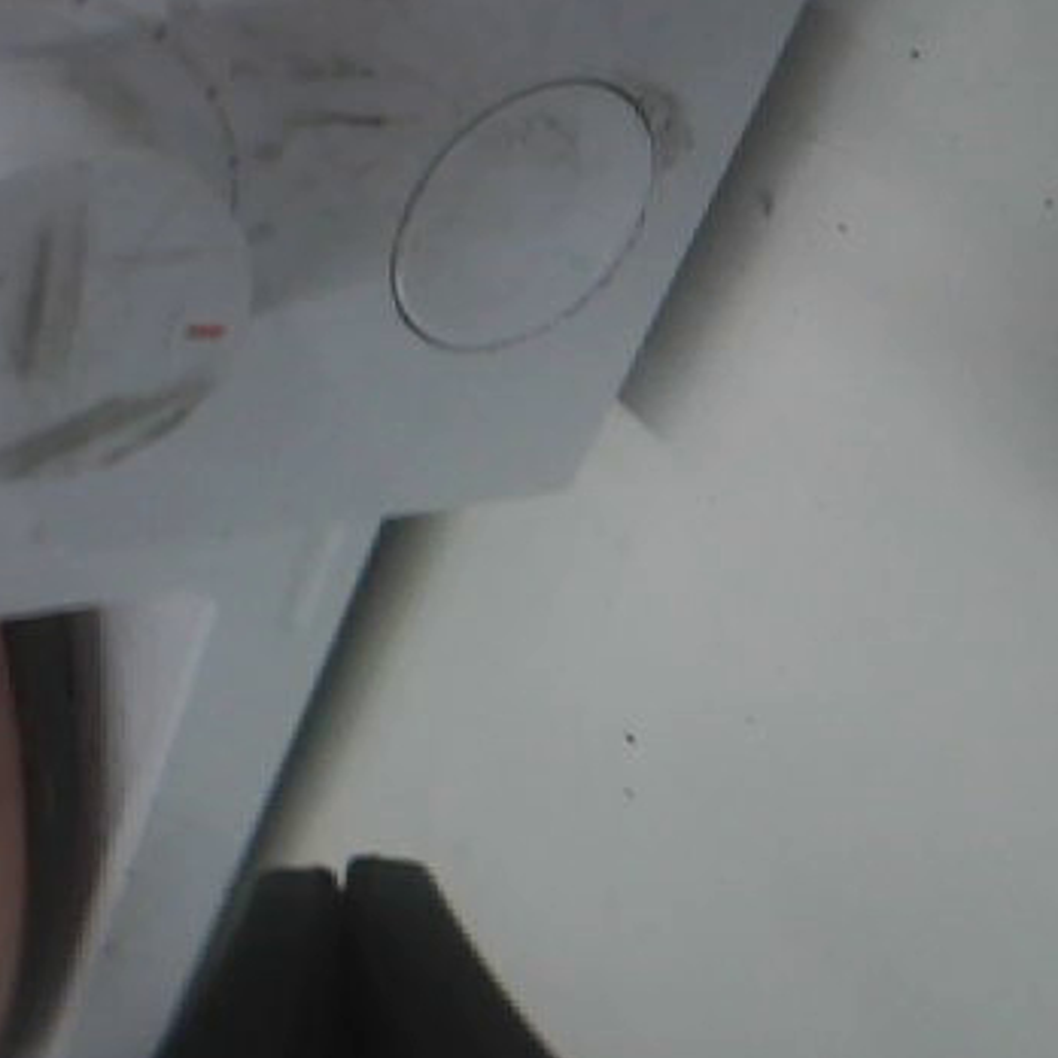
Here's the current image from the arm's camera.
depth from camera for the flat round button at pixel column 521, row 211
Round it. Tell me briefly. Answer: About 0.18 m.
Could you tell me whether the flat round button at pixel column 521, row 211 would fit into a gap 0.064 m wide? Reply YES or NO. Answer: YES
